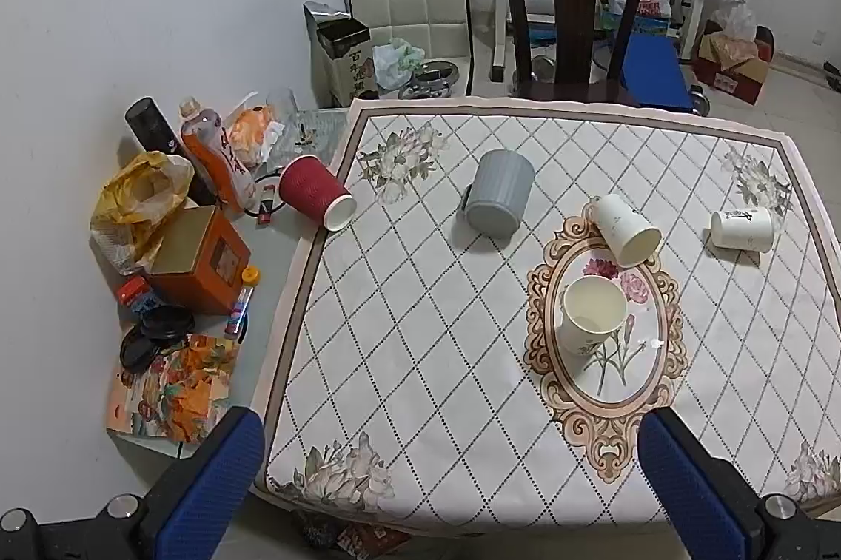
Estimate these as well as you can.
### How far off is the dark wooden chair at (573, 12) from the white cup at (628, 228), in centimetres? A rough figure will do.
95

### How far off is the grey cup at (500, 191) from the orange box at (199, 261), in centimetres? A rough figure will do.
41

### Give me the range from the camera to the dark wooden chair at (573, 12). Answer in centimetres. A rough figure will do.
116

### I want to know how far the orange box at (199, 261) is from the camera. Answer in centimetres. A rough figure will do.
53

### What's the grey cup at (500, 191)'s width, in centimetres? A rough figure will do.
8

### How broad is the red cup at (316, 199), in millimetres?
76

